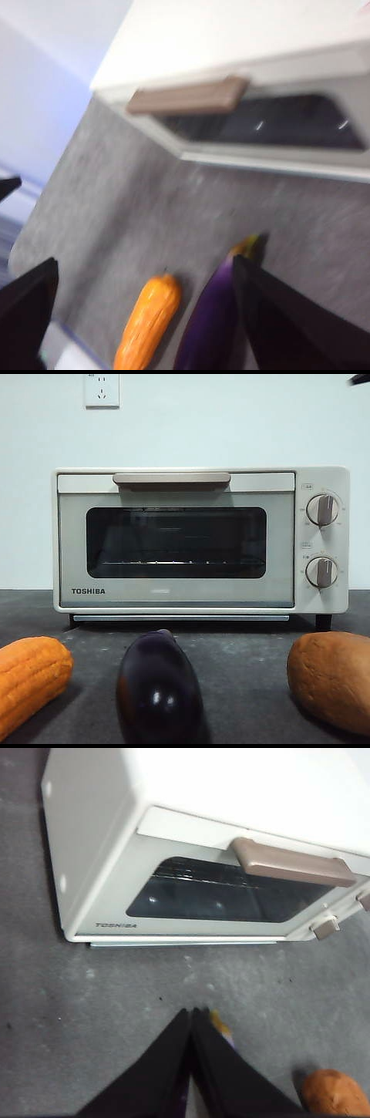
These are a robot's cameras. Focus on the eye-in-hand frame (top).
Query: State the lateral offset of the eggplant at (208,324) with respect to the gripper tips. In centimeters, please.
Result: Right by 6.3 cm.
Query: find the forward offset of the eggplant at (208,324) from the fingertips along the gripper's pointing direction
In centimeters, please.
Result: Around 17.1 cm.
